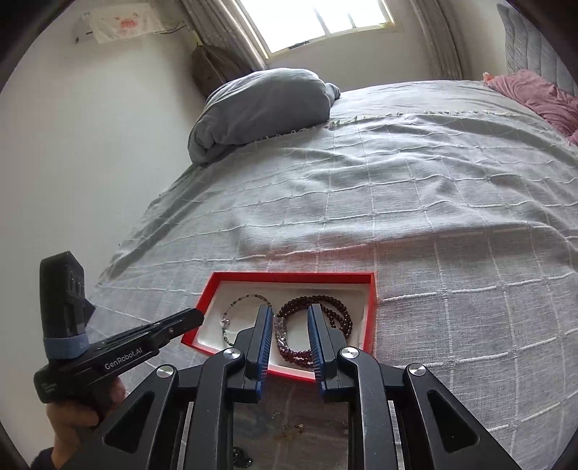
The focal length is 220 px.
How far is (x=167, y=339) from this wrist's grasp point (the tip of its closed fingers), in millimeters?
108

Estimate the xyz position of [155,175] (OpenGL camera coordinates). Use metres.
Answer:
(-1.006, 0.587, -1.370)

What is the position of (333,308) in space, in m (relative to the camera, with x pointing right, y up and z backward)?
(0.037, -0.045, -0.182)

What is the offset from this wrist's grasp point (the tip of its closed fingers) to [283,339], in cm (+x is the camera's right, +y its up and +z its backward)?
(-0.7, -3.5, -5.0)

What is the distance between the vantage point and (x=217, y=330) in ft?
0.71

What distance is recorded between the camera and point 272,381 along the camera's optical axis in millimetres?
194

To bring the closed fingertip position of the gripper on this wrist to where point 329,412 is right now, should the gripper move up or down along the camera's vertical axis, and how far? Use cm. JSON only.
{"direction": "down", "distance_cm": 10.0}

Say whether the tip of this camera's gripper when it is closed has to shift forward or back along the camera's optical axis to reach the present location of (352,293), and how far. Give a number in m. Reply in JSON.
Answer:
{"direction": "forward", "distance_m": 0.053}

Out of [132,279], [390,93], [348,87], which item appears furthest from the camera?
[348,87]

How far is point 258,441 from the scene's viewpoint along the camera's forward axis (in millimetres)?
155

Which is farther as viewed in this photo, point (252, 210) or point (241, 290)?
point (252, 210)

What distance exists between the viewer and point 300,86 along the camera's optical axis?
59.2cm

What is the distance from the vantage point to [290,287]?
0.21 metres

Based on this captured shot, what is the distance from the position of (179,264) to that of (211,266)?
0.10 meters

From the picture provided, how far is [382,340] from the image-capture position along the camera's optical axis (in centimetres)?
18.3

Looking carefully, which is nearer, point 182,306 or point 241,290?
point 241,290

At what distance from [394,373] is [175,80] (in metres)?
2.35

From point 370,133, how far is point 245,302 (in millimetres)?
501

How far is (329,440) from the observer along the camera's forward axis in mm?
138

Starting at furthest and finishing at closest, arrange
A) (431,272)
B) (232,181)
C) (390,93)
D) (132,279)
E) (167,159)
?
(167,159) → (390,93) → (232,181) → (132,279) → (431,272)

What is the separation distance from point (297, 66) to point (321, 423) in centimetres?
237.5

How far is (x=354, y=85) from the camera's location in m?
1.57

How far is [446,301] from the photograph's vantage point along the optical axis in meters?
0.17

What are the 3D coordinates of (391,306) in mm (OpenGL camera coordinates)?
(100, -51, -200)

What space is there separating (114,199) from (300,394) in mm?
1550

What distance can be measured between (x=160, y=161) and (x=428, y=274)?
71.46 inches
